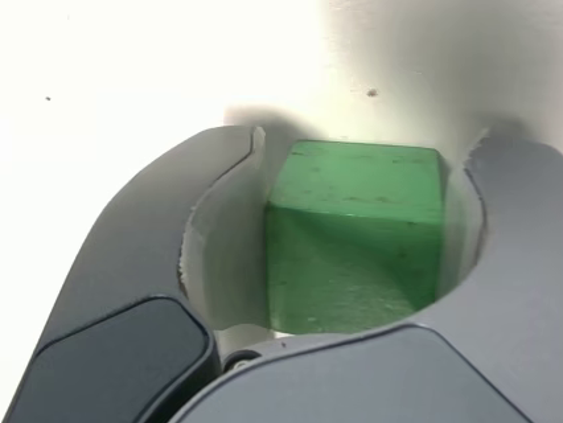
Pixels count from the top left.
Where along the depth axis is the green cube at (357, 233), counting from the camera, in inches? Answer in JSON. -> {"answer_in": 4.5}
What's the range from the camera to pixel (134, 337), in inches? Answer in JSON. -> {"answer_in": 2.7}
need distance pixel (489, 263) to the green cube at (357, 233)
(in inches) Answer in JSON. -> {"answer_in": 1.8}
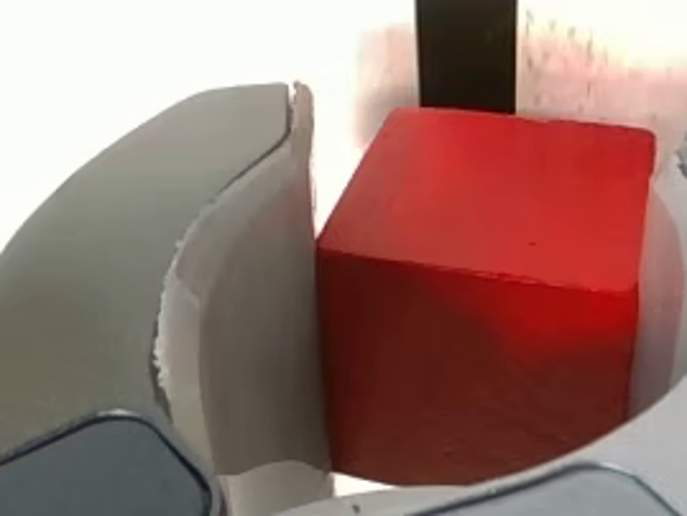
Where along the depth axis is pixel (108, 325), counting from the camera, in inches? Answer in JSON. -> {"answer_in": 3.2}
What's the range from the camera to pixel (277, 65), in inches? Answer in JSON. -> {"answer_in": 7.4}
need distance pixel (108, 325) to pixel (277, 65)
(in inches) Answer in JSON. -> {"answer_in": 4.5}
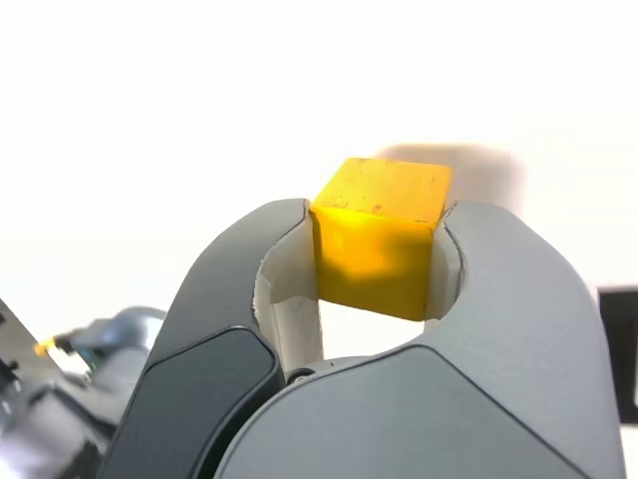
Where along the depth axis is the yellow cube at (375, 234), counting from the camera, in inches? Answer in JSON. -> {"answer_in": 4.2}
What's the range from the camera to pixel (238, 98), in inches? Answer in JSON. -> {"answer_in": 7.6}
need distance pixel (399, 228) to the yellow cube at (375, 234)
(in inches) Answer in JSON. -> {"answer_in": 0.3}
